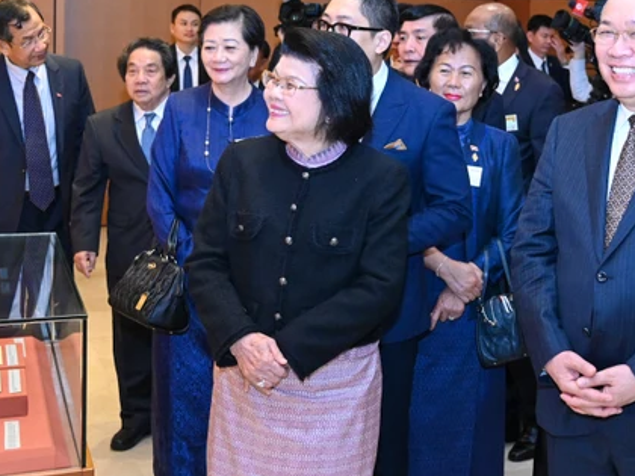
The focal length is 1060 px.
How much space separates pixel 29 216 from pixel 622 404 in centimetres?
301

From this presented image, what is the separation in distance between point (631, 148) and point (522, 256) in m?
0.33

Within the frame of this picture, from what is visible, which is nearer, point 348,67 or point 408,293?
point 348,67

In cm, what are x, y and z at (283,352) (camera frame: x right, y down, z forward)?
(-7, 24, 223)

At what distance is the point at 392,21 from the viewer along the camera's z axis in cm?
288

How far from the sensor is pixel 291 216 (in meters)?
2.29

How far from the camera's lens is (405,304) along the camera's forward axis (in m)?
2.79

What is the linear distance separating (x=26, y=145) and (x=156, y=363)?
1.44 m

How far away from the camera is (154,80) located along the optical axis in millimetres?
4038

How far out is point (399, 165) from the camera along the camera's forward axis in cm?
236

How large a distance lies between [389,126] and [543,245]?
0.66 m

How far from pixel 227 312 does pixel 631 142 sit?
36.0 inches

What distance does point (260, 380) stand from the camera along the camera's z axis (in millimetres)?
2242

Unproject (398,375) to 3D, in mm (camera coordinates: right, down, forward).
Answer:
(212, 360, 2793)

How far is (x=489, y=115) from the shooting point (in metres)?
4.19

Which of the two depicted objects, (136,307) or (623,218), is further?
(136,307)

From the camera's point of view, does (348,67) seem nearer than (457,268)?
Yes

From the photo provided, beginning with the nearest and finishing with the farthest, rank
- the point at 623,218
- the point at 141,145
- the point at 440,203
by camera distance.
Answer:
the point at 623,218, the point at 440,203, the point at 141,145

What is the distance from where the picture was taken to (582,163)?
2.22m

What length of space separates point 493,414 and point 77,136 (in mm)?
2252

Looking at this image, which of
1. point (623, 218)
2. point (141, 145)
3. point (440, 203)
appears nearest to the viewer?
point (623, 218)

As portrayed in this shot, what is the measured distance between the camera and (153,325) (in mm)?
2925

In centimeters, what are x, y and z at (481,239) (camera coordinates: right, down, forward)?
(50, 0, 322)
